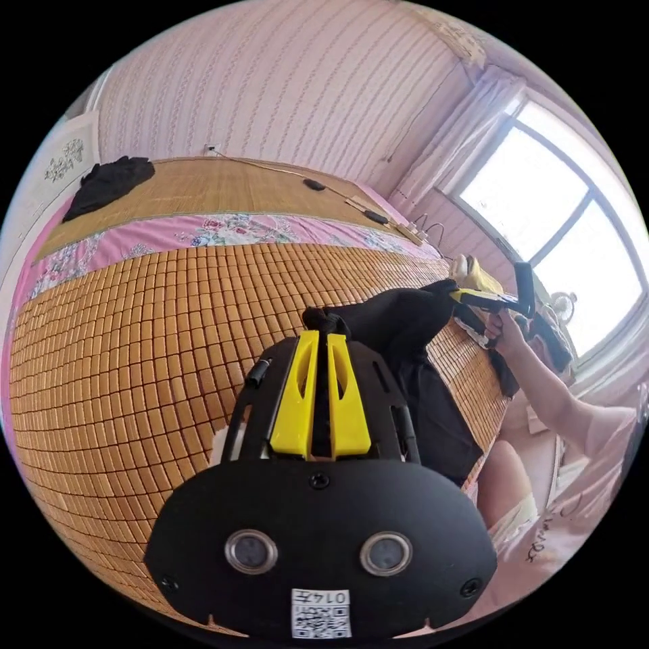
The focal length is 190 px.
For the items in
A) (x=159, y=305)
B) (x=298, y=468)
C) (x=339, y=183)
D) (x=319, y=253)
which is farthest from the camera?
(x=339, y=183)

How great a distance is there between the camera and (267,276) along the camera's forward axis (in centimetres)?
45.4

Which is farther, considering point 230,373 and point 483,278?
point 483,278

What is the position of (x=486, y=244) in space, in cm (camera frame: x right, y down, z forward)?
(145.9, -79.1, 125.5)

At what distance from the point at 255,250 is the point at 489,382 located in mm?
1021

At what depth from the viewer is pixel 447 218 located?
1.47 m

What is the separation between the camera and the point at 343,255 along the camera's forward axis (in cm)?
63.8

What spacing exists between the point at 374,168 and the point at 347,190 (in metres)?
0.67

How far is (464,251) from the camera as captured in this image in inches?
56.70

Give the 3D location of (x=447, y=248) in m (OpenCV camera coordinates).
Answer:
(1.201, -0.817, 1.551)

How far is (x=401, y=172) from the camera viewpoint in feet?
4.92

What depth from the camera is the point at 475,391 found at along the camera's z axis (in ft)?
1.80

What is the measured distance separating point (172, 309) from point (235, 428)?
37.5 centimetres

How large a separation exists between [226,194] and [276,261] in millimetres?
485

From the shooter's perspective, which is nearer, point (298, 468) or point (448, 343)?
point (298, 468)

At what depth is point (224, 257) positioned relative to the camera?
1.417ft

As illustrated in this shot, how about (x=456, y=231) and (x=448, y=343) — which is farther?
(x=456, y=231)

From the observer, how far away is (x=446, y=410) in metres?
0.44

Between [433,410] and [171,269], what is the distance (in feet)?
2.43

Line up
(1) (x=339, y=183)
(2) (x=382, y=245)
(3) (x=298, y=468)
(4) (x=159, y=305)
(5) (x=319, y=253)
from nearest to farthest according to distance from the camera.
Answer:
1. (3) (x=298, y=468)
2. (4) (x=159, y=305)
3. (5) (x=319, y=253)
4. (2) (x=382, y=245)
5. (1) (x=339, y=183)

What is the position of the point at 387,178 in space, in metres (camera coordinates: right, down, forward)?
(0.636, -1.599, 1.548)

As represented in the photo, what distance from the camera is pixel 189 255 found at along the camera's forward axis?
0.39 metres

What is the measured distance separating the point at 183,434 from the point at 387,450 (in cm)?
31.1
